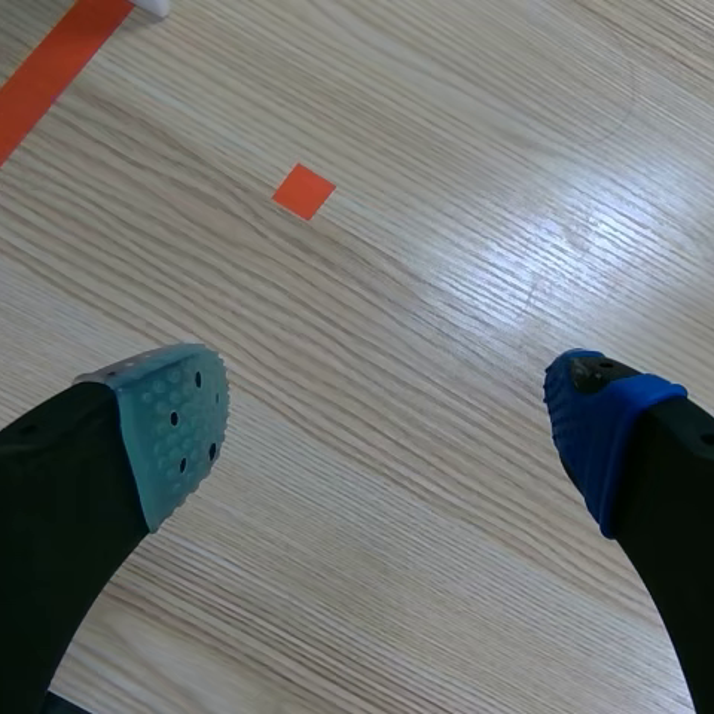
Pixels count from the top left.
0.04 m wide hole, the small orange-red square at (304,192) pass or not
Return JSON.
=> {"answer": true}
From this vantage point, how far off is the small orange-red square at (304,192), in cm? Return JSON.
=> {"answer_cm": 25.4}
